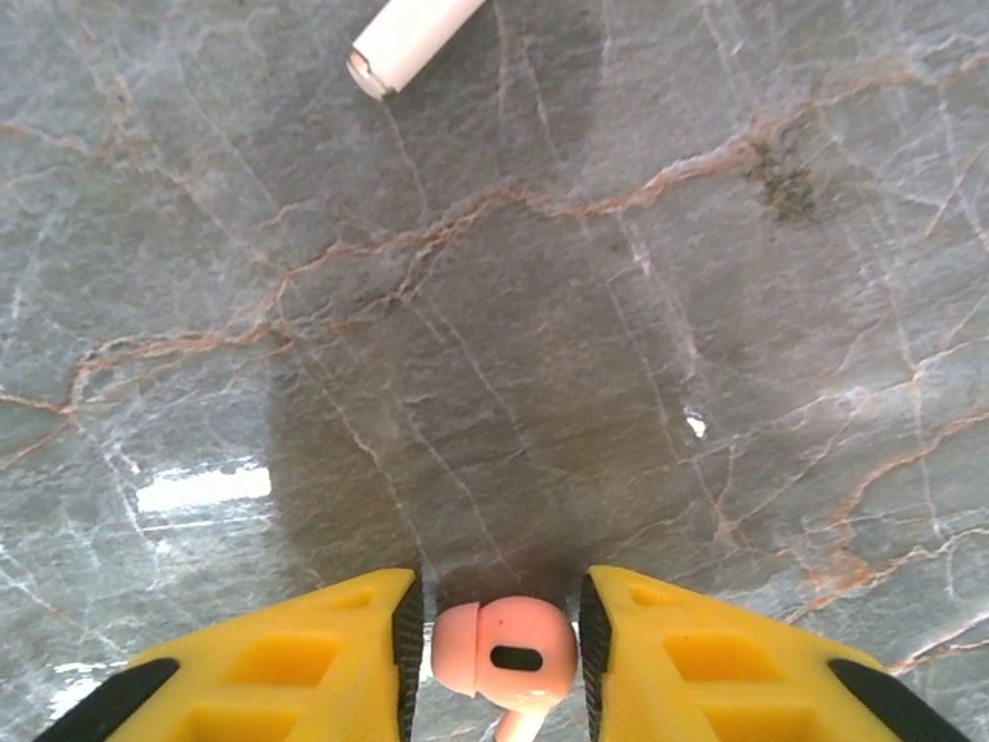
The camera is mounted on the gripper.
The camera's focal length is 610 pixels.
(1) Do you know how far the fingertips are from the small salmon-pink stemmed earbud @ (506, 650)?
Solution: 11 mm.
